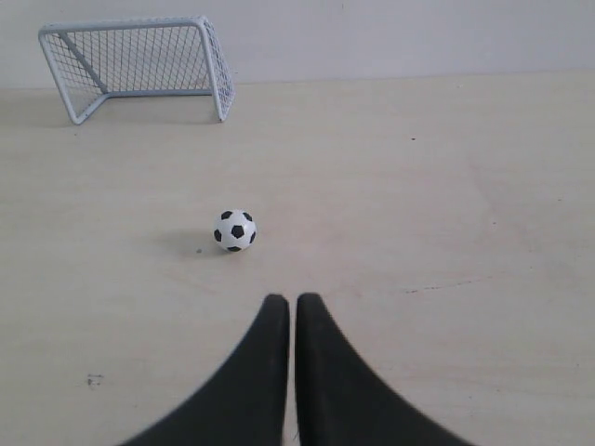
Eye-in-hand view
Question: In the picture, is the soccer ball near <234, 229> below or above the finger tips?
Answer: In the picture, the soccer ball near <234, 229> is above the finger tips.

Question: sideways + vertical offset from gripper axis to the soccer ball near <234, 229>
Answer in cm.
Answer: Move 4.6 cm left and 7.7 cm down.

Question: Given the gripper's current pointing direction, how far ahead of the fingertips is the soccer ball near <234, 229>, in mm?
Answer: Roughly 240 mm ahead of the tips.

